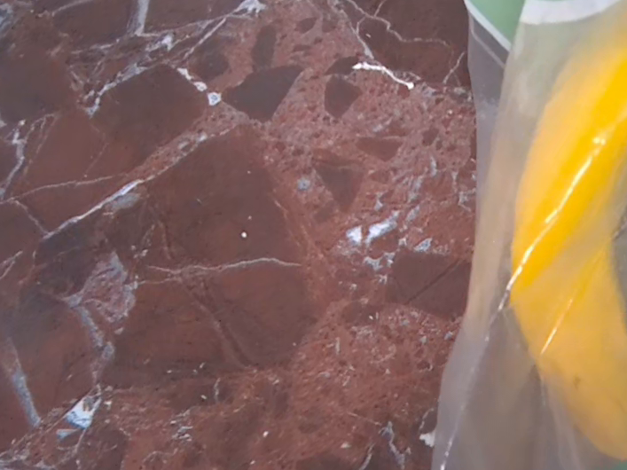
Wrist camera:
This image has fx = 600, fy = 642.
Tell me the distance from the viewpoint to the point at (215, 59). Round it. Tell me briefly.
Answer: 28 centimetres from the camera.
From where this photo was taken, how far away is the point at (471, 249)? Round it. Tell me briefly.
Answer: I'd say 19 centimetres.
Can you tell how far the point at (364, 425) is from the camera? Round it. Tell me briefly.
Answer: Roughly 18 centimetres from the viewpoint.
Find the real distance, not the image one, between the point at (301, 430) and the point at (17, 295). Round it. Tell me briefly.
Answer: ~13 centimetres
Is the point at (301, 430) in excess of 10 centimetres from the lens?
Answer: Yes.
Judging by depth only, is the point at (101, 102) nearer to the viewer than the point at (353, 317)?
Answer: No.
More than 50 centimetres between the camera and the point at (17, 295)?
Answer: No.
